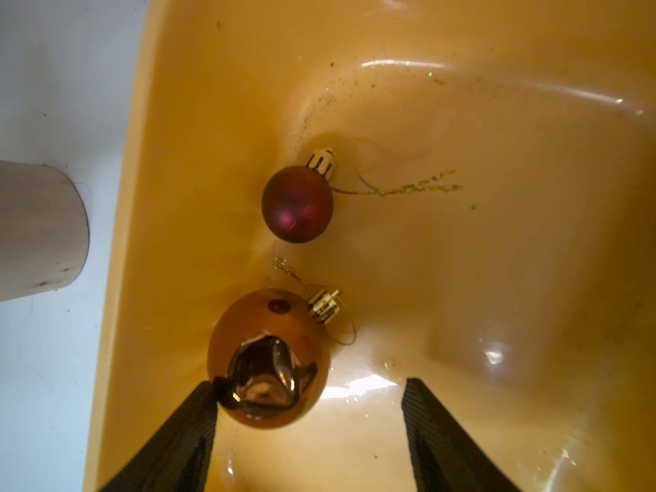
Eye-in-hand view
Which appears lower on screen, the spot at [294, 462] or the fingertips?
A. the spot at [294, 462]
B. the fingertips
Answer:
A. the spot at [294, 462]
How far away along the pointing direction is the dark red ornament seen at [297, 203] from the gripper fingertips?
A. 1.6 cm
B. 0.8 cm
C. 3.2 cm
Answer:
C. 3.2 cm
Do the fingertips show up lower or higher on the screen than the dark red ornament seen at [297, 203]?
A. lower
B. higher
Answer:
A. lower
